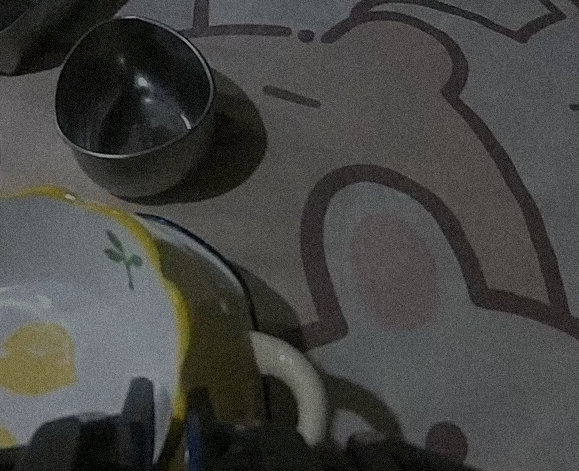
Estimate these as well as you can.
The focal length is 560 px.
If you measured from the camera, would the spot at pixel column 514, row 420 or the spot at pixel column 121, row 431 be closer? spot at pixel column 121, row 431
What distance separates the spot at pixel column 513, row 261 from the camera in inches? 10.8
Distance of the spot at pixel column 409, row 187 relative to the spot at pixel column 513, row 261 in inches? 2.7
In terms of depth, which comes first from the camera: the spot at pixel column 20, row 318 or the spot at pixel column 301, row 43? spot at pixel column 20, row 318
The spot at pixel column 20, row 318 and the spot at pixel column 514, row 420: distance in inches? 8.3
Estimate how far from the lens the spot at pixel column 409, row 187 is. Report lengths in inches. 11.7
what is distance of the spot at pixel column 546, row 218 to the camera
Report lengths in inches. 11.4
